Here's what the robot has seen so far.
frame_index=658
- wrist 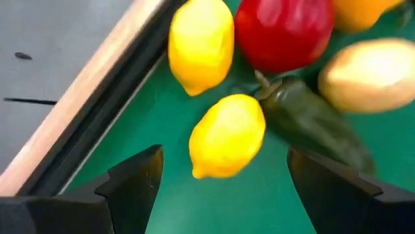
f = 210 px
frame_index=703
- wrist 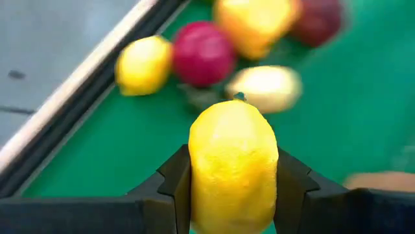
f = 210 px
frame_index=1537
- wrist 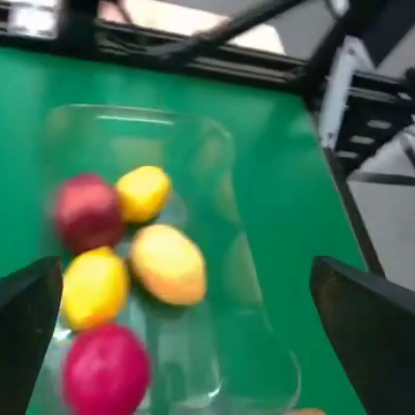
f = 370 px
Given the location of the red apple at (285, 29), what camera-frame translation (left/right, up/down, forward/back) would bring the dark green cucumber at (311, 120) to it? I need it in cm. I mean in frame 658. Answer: 2.9 cm left; 5.7 cm up; 2.5 cm back
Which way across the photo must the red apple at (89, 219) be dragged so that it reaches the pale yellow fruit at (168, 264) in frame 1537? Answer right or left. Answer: right
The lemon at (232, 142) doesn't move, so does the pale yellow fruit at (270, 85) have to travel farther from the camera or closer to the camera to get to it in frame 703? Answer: closer
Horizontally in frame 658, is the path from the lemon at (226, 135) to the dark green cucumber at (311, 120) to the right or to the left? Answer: right
